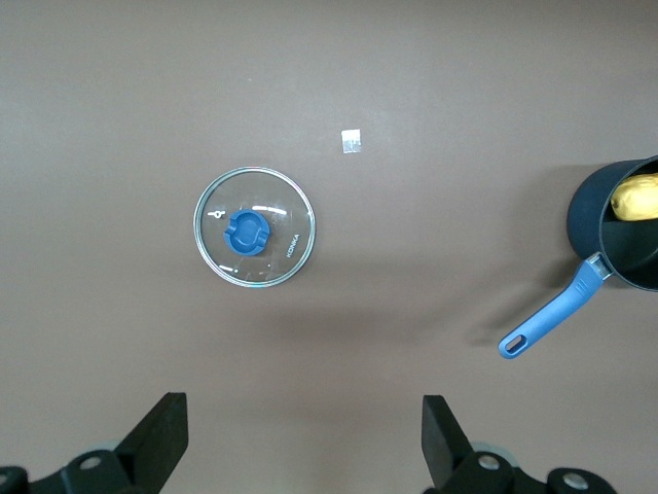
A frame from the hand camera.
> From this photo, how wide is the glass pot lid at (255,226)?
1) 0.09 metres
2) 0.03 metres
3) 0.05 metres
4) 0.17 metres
4
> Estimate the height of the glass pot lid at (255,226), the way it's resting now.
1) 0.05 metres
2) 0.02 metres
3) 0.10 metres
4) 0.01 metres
1
